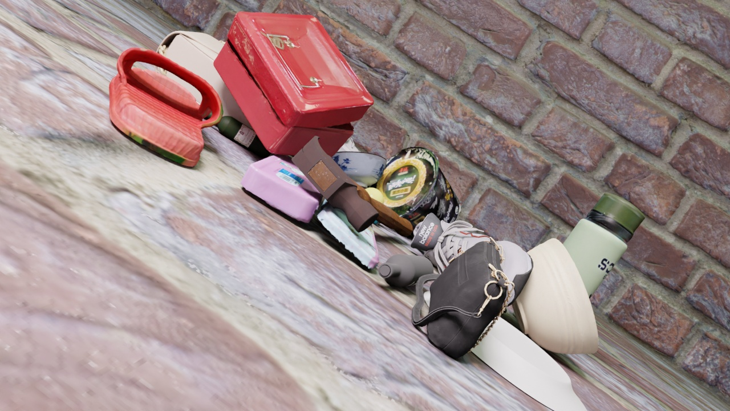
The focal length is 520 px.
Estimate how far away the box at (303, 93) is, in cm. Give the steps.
Edge pixels: (236, 13), (333, 153)
Real span ≈ 20.6 cm
Span in the image = √((333 - 236)² + (153 - 13)²) = 170 px
Depth = focal length · real span / span in the image = 520 · 20.6 / 170 = 63.0 cm
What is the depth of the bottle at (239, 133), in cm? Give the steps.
Edge pixels: (217, 122), (269, 153)
Real span ≈ 7.6 cm
Span in the image = √((269 - 217)² + (153 - 122)²) = 61 px
Depth = focal length · real span / span in the image = 520 · 7.6 / 61 = 64.8 cm
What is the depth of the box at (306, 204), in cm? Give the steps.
Edge pixels: (246, 170), (378, 254)
Real span ≈ 16.8 cm
Span in the image = √((378 - 246)² + (254 - 170)²) = 156 px
Depth = focal length · real span / span in the image = 520 · 16.8 / 156 = 56.0 cm
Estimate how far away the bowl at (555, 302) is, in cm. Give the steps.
Edge pixels: (548, 239), (592, 353)
Real span ≈ 15.8 cm
Span in the image = √((592 - 548)² + (353 - 239)²) = 122 px
Depth = focal length · real span / span in the image = 520 · 15.8 / 122 = 67.3 cm
